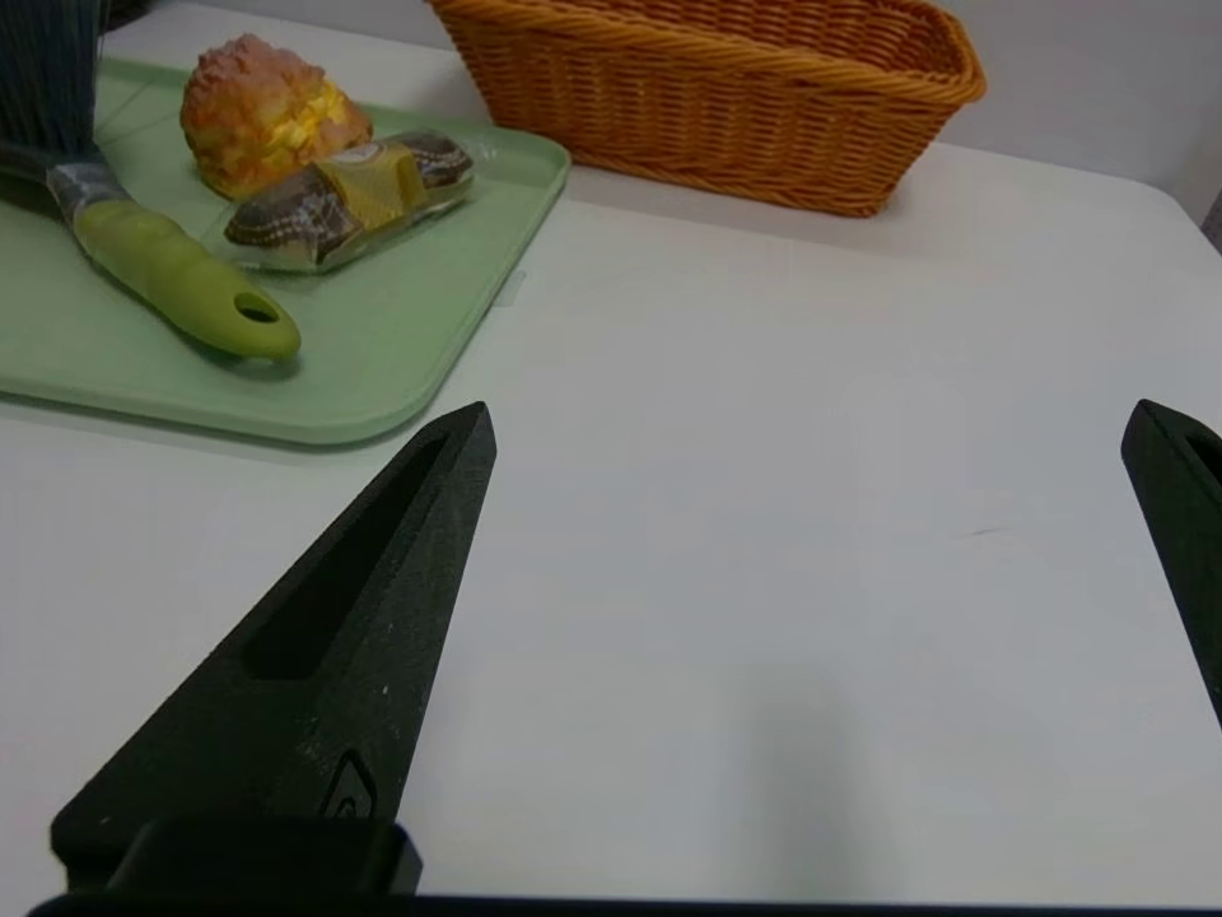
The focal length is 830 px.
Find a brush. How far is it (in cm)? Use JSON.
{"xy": [7, 52], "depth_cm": 30.3}
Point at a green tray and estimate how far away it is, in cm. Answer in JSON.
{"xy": [29, 326], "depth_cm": 28.8}
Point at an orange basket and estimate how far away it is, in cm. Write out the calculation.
Location: (770, 99)
Edge pixels: (489, 108), (959, 108)
Span in pixels = 959 - 489 = 470 px
Actual span ~ 24.8 cm
Distance from the camera = focal length * actual span / span in pixels = 830 * 24.8 / 470 = 43.8 cm
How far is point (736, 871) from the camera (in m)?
0.189
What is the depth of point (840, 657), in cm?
23.9
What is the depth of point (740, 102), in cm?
41.6
